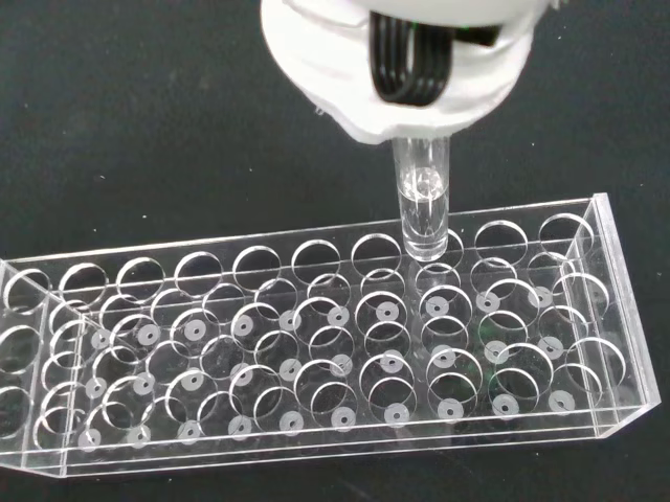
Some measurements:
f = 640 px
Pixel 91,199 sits 14.1 inches from the camera.
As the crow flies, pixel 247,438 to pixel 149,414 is 1.9 inches.
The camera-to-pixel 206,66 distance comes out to 15.4 inches.
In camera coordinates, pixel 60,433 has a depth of 11.8 inches.
